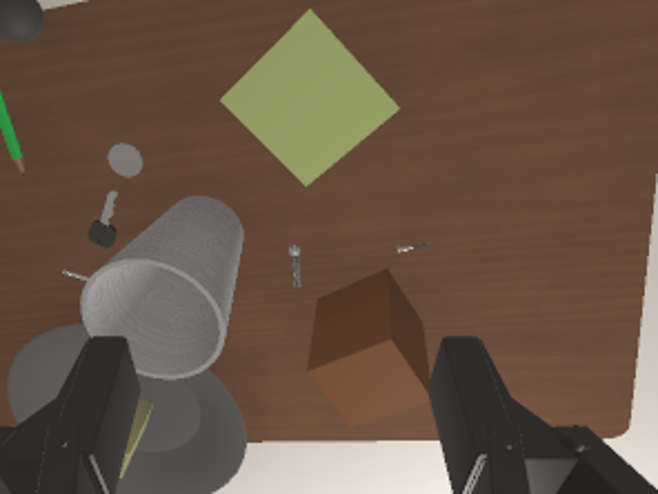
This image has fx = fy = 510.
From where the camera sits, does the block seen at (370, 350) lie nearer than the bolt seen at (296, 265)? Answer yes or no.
yes
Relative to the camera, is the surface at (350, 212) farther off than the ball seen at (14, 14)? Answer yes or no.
yes
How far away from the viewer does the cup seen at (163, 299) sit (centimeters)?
33.7
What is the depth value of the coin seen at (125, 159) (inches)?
13.2
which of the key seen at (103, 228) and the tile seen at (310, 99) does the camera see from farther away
key
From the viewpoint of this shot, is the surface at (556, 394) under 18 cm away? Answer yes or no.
no
